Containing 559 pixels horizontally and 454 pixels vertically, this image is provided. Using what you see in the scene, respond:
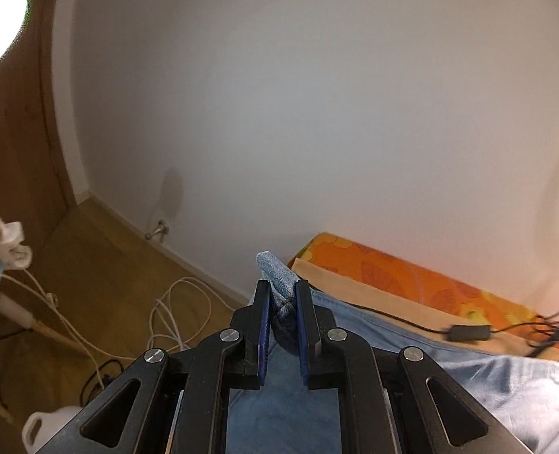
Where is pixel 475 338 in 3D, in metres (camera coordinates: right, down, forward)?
(0.244, 0.141, 0.211)

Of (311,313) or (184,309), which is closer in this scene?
(311,313)

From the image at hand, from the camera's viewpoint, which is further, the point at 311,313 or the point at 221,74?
the point at 221,74

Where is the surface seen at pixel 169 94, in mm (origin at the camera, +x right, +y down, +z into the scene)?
(-232, -275, 426)

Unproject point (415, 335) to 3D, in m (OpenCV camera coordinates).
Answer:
(0.159, 0.128, 0.239)

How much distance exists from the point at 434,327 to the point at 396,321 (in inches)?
2.19

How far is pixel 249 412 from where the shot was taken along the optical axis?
0.171 metres

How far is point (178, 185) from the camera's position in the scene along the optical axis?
0.554m

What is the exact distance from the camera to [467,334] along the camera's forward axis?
221 millimetres

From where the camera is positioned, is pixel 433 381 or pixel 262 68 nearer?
pixel 433 381

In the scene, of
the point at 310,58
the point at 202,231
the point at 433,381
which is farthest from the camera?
the point at 202,231

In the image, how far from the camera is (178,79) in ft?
1.298

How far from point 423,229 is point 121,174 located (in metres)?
0.850

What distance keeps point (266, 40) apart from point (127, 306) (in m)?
0.743

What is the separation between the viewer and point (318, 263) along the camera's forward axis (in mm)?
346

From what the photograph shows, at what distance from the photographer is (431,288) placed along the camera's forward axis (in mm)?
309

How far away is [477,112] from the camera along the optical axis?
20.7cm

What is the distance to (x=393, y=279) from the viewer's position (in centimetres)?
32.4

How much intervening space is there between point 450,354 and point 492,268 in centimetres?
19.6

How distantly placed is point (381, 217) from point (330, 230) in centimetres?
9.3

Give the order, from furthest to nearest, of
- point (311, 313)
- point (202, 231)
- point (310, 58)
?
point (202, 231) > point (310, 58) > point (311, 313)

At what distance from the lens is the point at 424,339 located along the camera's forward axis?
0.230m

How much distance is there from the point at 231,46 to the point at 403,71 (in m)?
0.266
